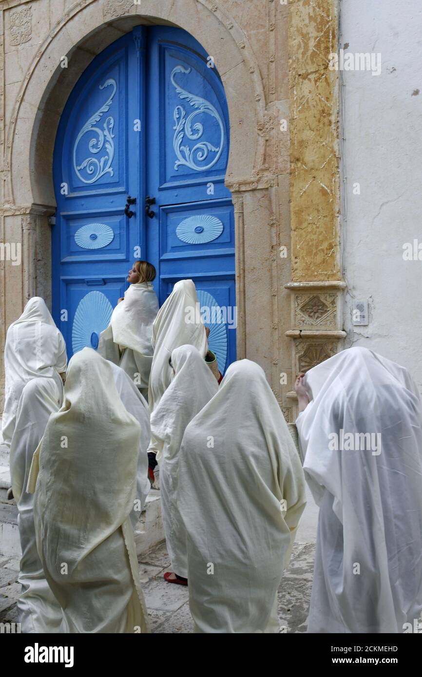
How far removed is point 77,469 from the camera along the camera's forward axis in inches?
96.9

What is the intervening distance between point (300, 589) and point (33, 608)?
1.38m

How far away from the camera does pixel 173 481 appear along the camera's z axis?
3.63 metres

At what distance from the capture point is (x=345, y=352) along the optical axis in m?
2.70

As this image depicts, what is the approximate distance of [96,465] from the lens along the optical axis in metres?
2.47

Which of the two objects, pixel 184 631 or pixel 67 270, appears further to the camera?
pixel 67 270

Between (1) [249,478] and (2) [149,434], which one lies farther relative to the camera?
(2) [149,434]

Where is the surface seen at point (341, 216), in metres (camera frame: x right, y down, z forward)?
(0.92, -0.86, 4.48)

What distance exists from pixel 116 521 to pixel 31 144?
477cm

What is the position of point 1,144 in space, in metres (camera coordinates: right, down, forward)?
(-2.12, -1.97, 6.46)

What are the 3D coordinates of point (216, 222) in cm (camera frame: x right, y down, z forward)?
(5, -98, 539)

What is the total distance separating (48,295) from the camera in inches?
254

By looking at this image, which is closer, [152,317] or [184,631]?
[184,631]

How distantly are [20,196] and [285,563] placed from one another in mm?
4847

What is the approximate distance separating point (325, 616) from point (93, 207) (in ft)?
15.0

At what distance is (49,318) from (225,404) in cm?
311

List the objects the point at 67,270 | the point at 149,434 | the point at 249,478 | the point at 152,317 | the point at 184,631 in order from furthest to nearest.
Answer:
the point at 67,270, the point at 152,317, the point at 149,434, the point at 184,631, the point at 249,478

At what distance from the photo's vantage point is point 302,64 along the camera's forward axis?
4586 mm

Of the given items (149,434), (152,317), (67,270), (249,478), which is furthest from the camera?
(67,270)

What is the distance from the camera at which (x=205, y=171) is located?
18.0ft

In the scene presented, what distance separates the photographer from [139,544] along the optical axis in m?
3.92

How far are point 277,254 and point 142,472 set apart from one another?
6.91 feet

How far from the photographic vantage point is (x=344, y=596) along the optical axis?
250 cm
